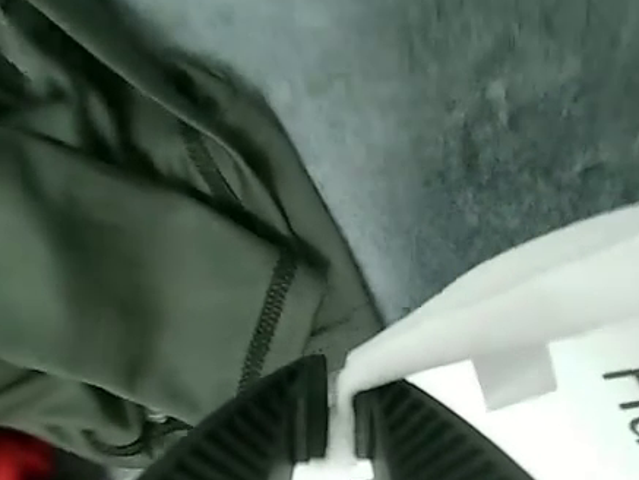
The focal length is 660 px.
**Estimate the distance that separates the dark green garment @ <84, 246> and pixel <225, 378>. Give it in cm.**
6.4

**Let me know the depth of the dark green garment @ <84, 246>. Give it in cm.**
19.5

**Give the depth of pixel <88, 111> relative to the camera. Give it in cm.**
19.5

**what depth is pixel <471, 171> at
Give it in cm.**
21.1

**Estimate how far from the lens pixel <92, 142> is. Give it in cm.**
19.8

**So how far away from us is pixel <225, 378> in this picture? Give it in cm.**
22.5

